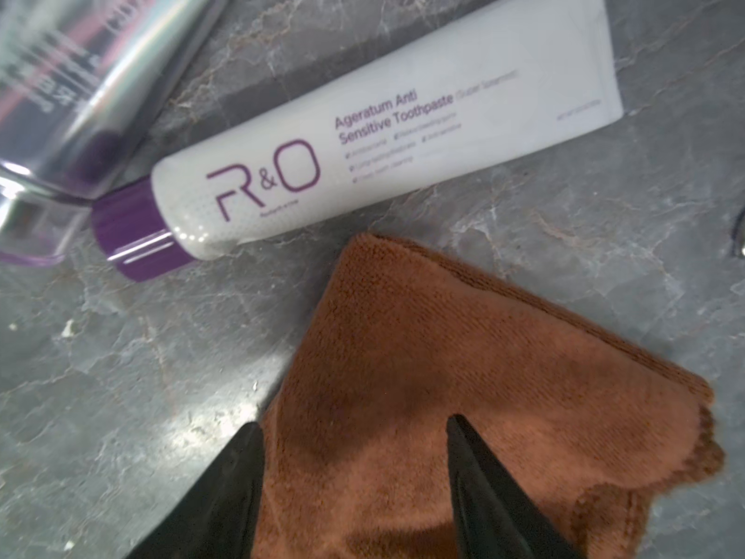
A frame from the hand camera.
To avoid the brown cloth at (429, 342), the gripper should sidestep left.
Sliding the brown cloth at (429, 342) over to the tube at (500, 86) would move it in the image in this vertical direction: up.
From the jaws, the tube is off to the right as seen in the photo.
